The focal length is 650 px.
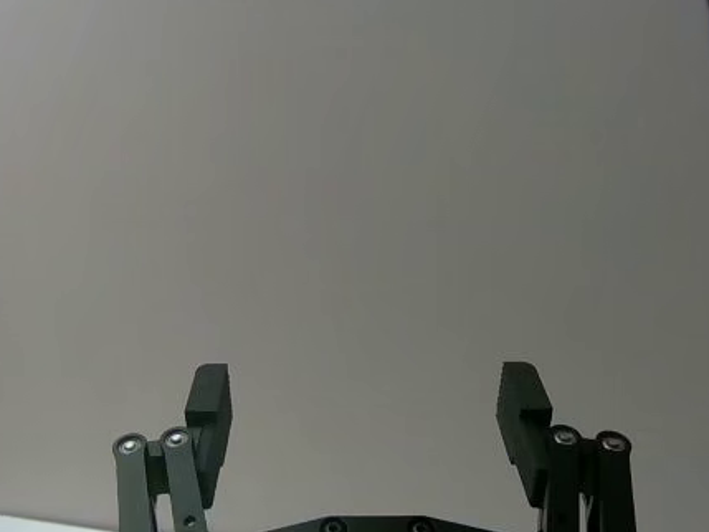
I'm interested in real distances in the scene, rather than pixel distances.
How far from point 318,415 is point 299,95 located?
0.20 meters

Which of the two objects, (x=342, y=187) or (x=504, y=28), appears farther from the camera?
(x=342, y=187)

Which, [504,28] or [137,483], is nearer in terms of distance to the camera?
[137,483]

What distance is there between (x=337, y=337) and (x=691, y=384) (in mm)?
189

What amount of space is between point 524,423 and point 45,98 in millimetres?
409

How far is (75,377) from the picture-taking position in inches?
20.90

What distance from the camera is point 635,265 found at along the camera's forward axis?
30.6 centimetres

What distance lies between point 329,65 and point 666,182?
0.17 metres

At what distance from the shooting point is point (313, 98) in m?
0.35

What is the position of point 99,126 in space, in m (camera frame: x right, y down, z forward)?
(-0.170, -0.094, 0.423)

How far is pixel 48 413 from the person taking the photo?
56.6 centimetres

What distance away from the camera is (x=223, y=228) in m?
0.41

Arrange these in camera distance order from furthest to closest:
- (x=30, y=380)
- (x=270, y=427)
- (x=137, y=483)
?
(x=30, y=380)
(x=270, y=427)
(x=137, y=483)

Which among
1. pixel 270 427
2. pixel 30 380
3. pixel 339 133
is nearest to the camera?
pixel 339 133

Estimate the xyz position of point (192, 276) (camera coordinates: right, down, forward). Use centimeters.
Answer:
(-10.9, 0.7, 43.2)

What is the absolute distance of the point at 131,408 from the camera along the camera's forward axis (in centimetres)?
51.1

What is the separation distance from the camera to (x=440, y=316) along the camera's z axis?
0.36m

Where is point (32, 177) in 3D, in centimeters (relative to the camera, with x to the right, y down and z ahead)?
(-24.1, -6.6, 47.0)

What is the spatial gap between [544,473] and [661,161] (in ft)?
0.62

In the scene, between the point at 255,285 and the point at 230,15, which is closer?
the point at 230,15

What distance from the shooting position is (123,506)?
136 millimetres

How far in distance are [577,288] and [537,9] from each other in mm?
132

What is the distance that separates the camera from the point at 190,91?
0.38 meters
